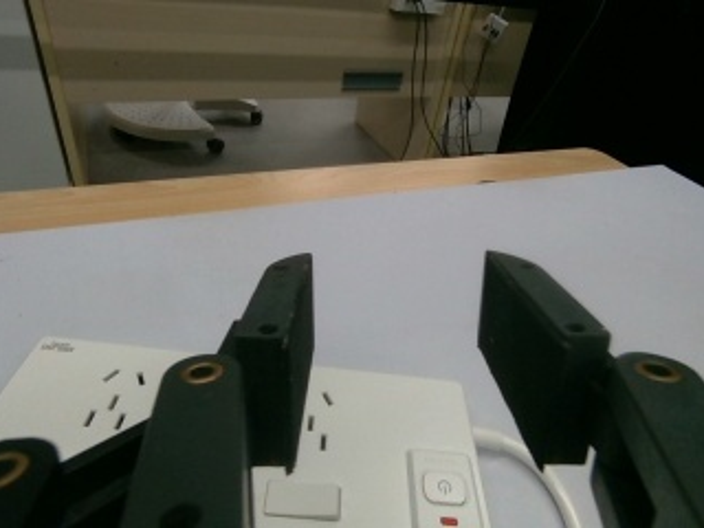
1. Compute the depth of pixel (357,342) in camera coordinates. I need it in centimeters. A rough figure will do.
It's roughly 29 cm from the lens.
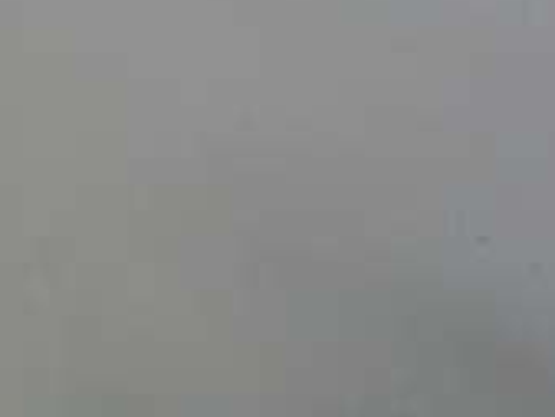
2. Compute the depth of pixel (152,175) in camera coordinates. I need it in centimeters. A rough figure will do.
It's roughly 22 cm from the lens.
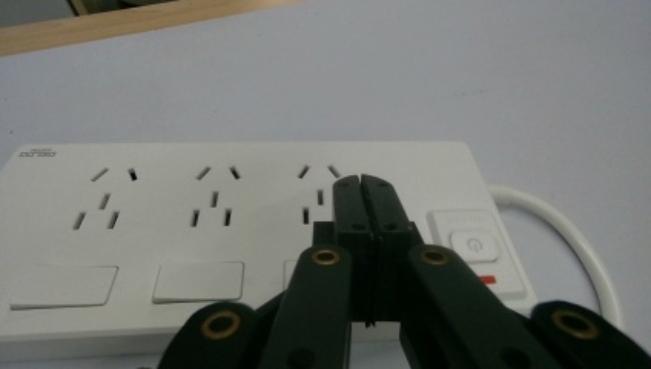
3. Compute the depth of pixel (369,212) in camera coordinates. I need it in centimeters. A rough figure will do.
It's roughly 9 cm from the lens.
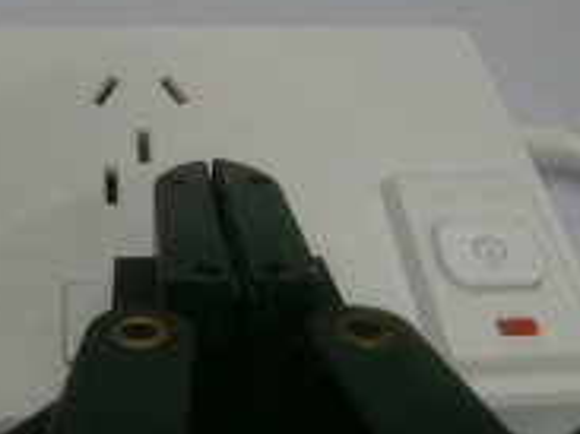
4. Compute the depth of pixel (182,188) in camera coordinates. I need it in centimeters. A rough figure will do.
It's roughly 10 cm from the lens.
